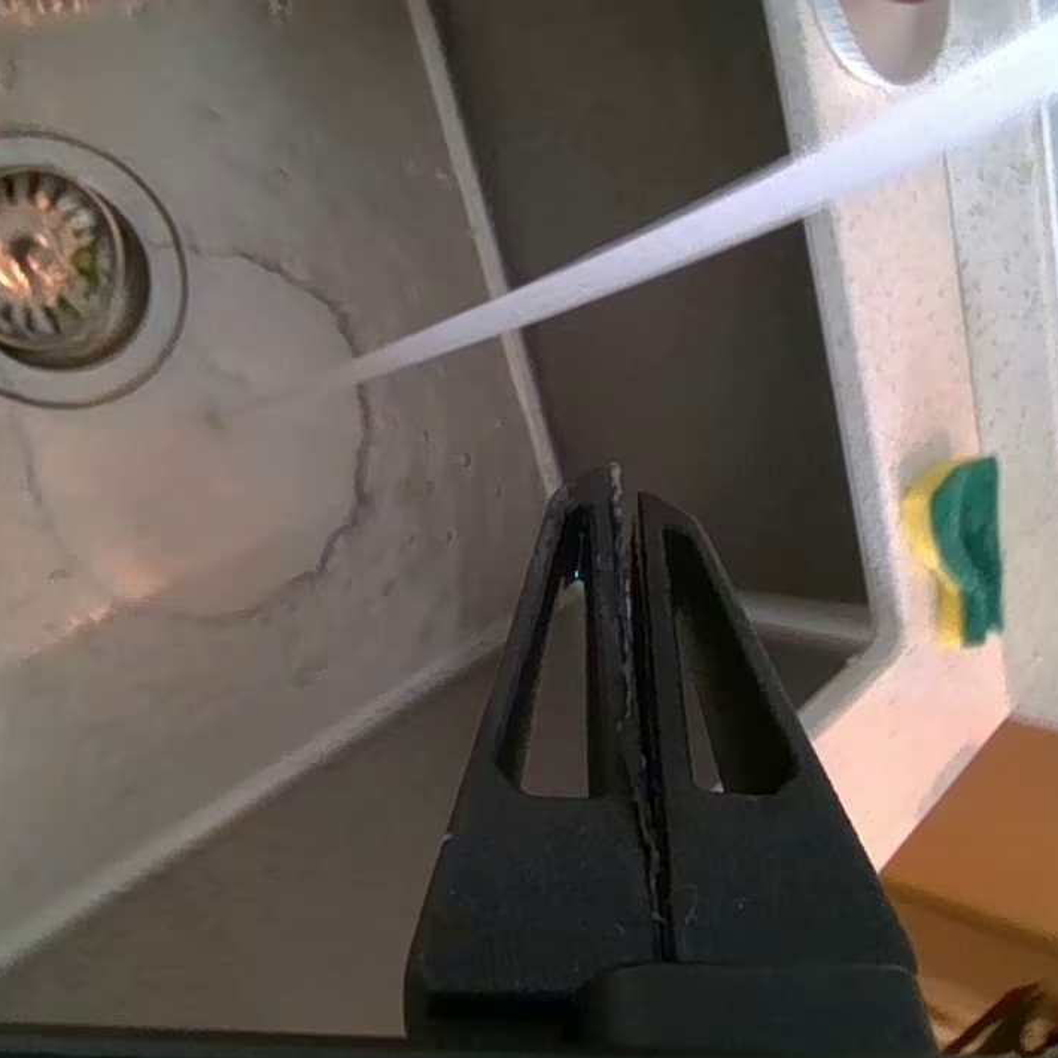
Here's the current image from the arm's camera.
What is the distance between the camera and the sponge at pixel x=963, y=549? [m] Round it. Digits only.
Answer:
0.49
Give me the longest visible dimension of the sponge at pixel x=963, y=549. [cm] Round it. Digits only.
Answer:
10
